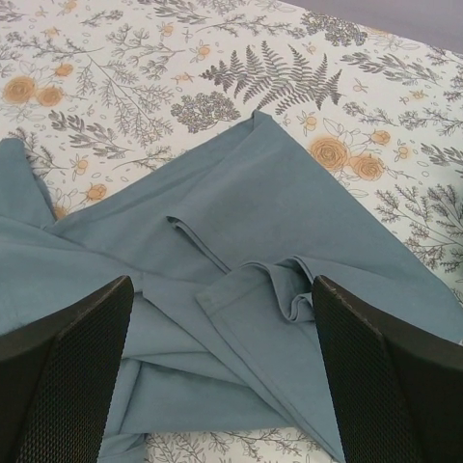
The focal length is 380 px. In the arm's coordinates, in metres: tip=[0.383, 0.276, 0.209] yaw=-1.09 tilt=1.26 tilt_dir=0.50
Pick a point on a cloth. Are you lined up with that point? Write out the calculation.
Cloth: at (223, 236)
Where the gripper would land, going straight down: (238, 338)
Offset right in the picture ≈ -0.013 m
Offset up in the picture ≈ 0.094 m
Picture right, in the arm's axes = (cos(yaw), sin(yaw)) = (cos(-1.09), sin(-1.09)) = (0.462, -0.887)
Picture up, in the arm's axes = (-sin(yaw), cos(yaw)) = (0.887, 0.462)
Move = offset right × picture right + offset up × picture up = -0.013 × (0.462, -0.887) + 0.094 × (0.887, 0.462) = (0.077, 0.055) m
New position = tip + move = (0.383, 0.276) + (0.077, 0.055) = (0.460, 0.331) m
Length of the move = √(0.077² + 0.055²) = 0.095 m
Lined up (within 0.02 m)? 0.095 ≥ 0.02, so no
